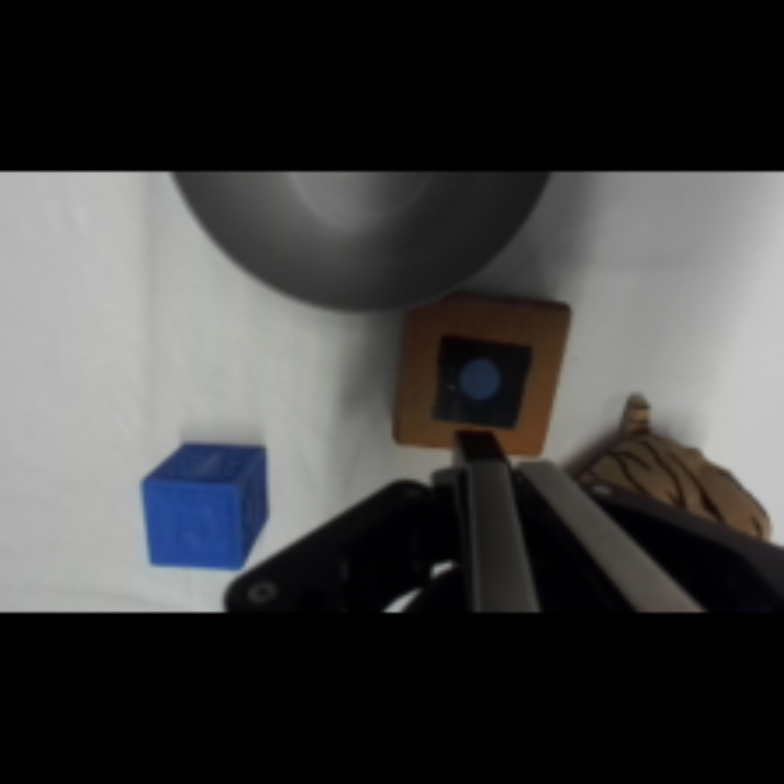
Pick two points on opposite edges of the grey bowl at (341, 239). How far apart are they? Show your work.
Actual span ≈ 13.9 cm
Edges: (215, 241), (509, 241)
Span in pixels = 509 - 215 = 294 px
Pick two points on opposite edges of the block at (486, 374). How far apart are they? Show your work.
Actual span ≈ 9.0 cm
Edges: (400, 366), (556, 381)
Span in pixels = √((556 - 400)² + (381 - 366)²) = 157 px
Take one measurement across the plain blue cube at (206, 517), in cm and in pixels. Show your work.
Actual span ≈ 7.6 cm
Edges: (206, 446), (206, 568)
Span in pixels = 568 - 446 = 122 px
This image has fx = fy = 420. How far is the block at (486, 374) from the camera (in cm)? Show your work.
Depth = focal length · actual span / span in pixels = 420 · 9.0 / 157 = 24.1 cm
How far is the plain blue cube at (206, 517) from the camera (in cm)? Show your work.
Depth = focal length · actual span / span in pixels = 420 · 7.6 / 122 = 26.2 cm
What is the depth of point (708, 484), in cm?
24.0
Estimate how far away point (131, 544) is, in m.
0.31
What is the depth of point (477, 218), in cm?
22.4
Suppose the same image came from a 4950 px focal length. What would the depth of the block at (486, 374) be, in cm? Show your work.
Depth = focal length · actual span / span in pixels = 4950 · 9.0 / 157 = 283.8 cm
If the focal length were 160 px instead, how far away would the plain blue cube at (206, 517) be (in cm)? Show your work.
Depth = focal length · actual span / span in pixels = 160 · 7.6 / 122 = 10.0 cm
